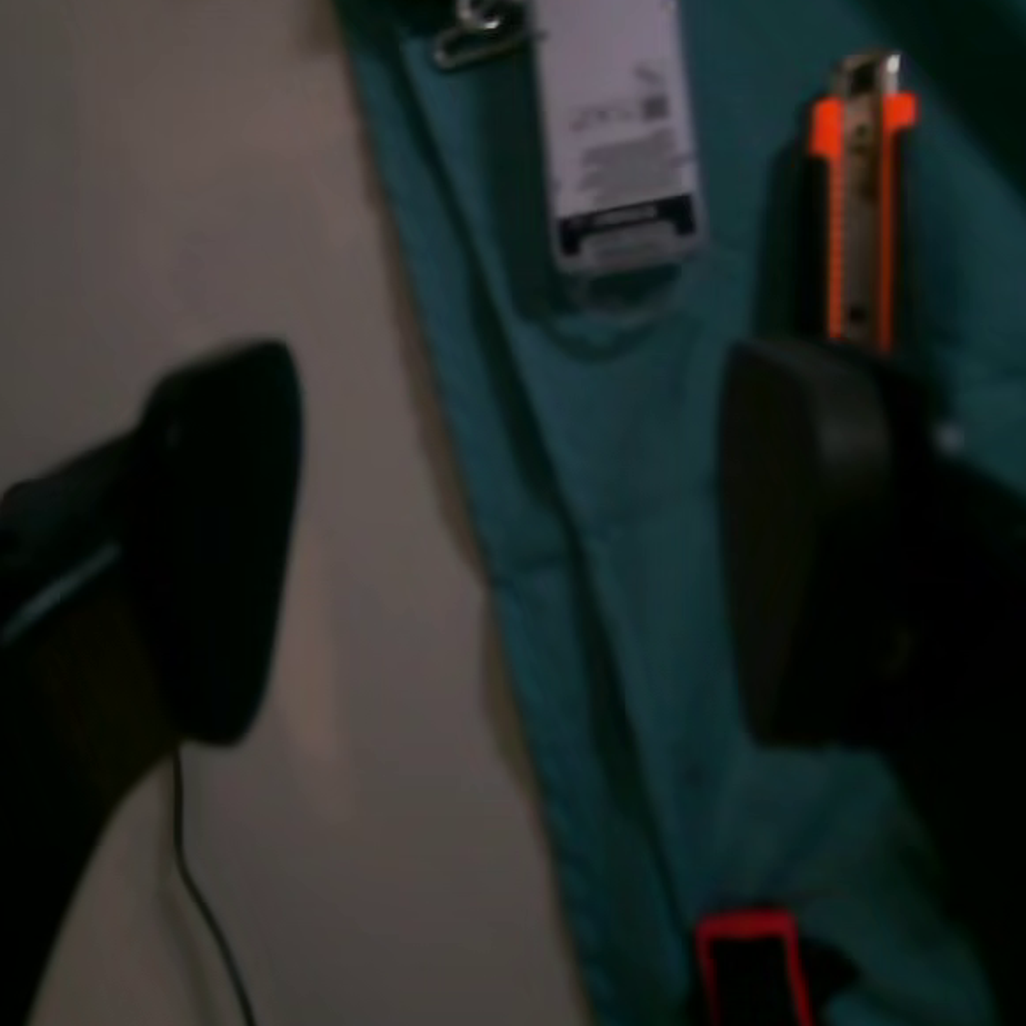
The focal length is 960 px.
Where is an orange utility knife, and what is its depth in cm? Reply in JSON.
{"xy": [869, 113], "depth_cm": 29.4}
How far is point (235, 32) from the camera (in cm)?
37.6
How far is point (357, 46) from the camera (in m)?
0.356
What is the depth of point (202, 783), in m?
0.350
